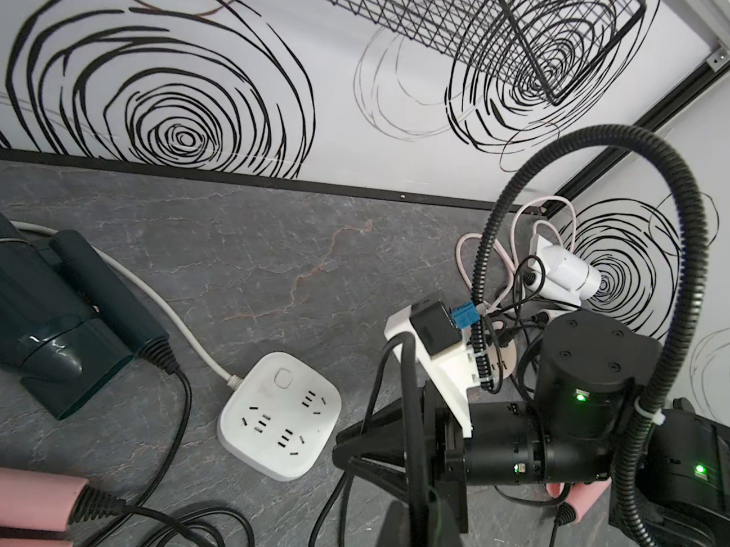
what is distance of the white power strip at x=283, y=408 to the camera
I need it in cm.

Approx. 36.9 cm.

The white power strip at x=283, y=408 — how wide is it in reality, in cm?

Approx. 9.7 cm.

